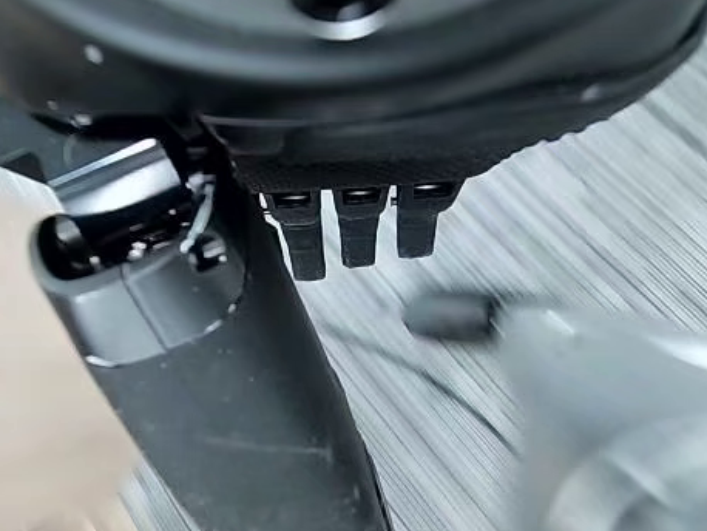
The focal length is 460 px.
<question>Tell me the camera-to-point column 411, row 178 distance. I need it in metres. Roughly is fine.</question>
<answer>0.08 m</answer>
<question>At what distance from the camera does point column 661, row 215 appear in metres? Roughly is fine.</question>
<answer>0.60 m</answer>
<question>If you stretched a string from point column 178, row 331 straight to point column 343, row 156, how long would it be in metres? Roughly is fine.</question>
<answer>0.03 m</answer>
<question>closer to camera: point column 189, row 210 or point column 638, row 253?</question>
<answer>point column 189, row 210</answer>
